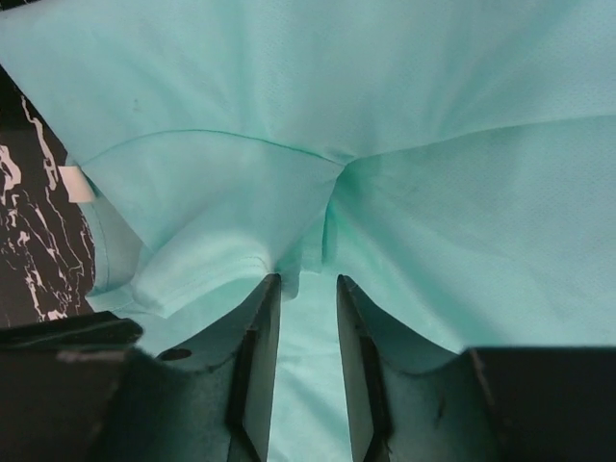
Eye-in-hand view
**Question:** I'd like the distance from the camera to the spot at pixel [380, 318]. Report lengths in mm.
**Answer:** about 99 millimetres

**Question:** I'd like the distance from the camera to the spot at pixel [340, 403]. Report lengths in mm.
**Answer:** about 234 millimetres

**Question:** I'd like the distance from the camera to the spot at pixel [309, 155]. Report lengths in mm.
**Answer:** about 182 millimetres

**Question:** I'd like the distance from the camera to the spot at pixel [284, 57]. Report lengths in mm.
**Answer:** about 166 millimetres

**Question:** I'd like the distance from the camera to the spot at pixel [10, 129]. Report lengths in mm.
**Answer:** about 282 millimetres

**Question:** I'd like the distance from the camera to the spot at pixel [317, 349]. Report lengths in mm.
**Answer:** about 227 millimetres

